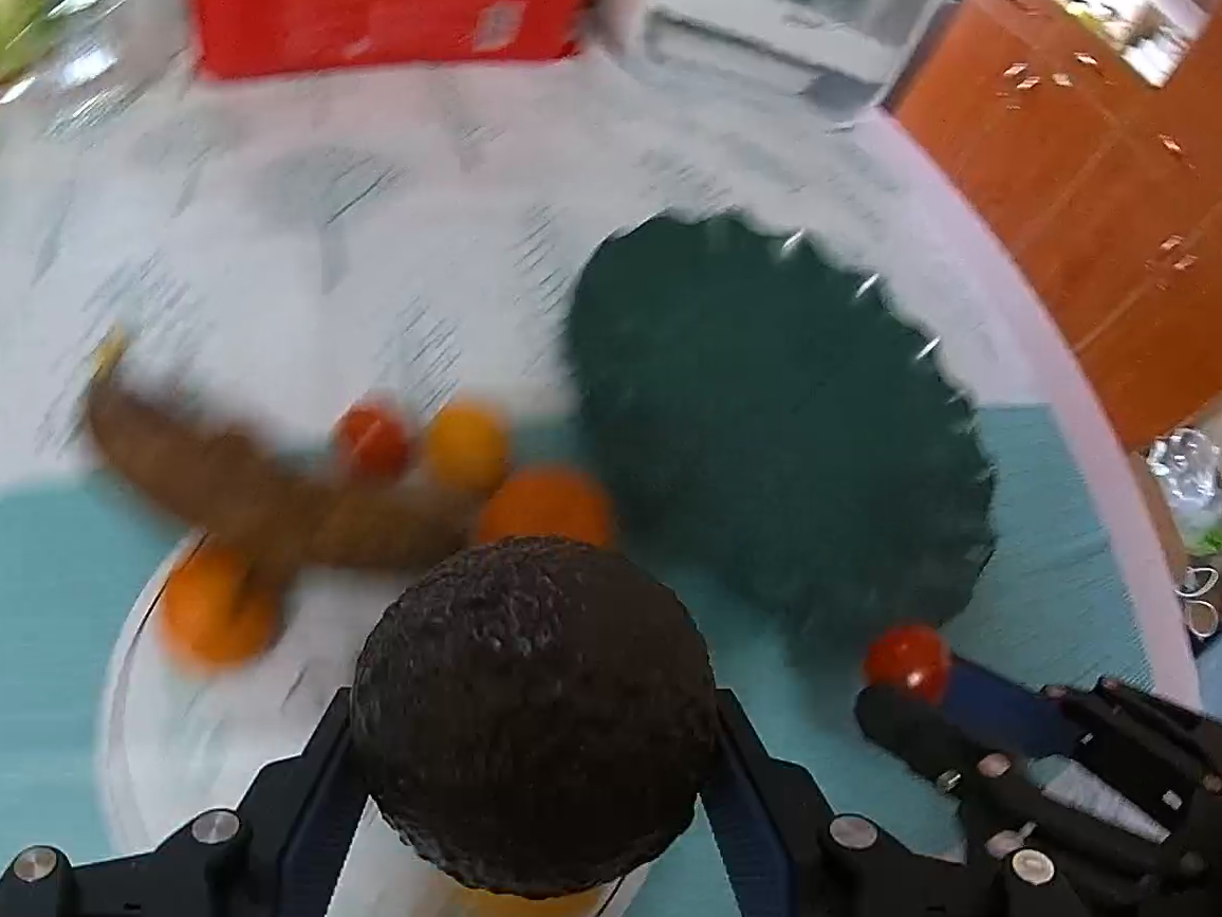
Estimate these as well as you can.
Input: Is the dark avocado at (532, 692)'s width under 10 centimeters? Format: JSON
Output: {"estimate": true}
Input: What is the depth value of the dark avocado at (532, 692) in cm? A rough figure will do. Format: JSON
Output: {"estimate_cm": 8}
